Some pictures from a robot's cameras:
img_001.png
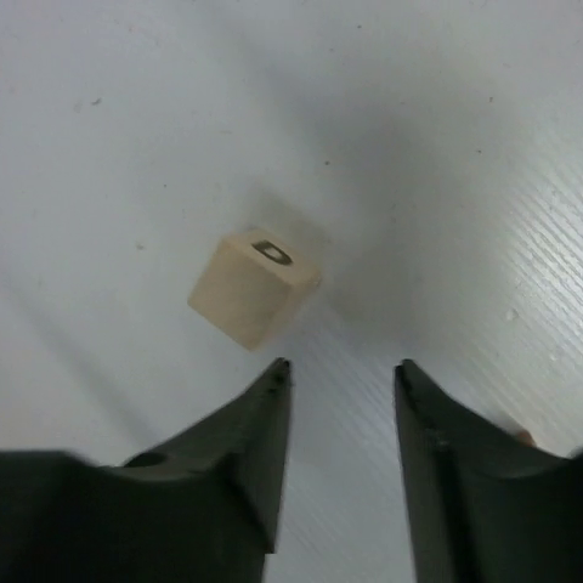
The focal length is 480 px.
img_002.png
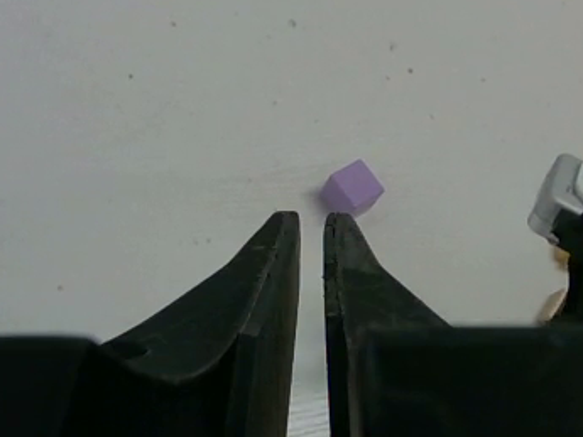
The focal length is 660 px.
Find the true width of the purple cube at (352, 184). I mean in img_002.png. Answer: From the image, the width of the purple cube at (352, 184) is estimated at 4.3 cm.
